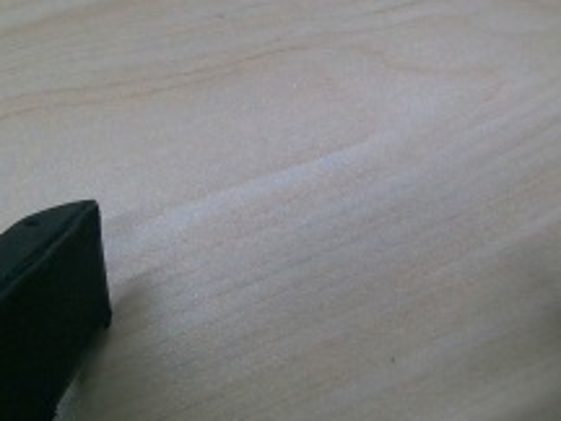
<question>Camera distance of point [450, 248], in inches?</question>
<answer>It's about 4.3 inches away.</answer>
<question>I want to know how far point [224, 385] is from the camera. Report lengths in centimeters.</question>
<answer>It's about 9.9 centimeters away.</answer>
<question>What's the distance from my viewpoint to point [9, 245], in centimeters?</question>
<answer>Its depth is about 7.6 centimeters.</answer>
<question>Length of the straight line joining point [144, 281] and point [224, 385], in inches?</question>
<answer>I get 1.0 inches.</answer>
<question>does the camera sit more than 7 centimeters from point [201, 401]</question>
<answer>Yes.</answer>
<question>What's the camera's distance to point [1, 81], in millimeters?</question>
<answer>130 millimeters or so.</answer>
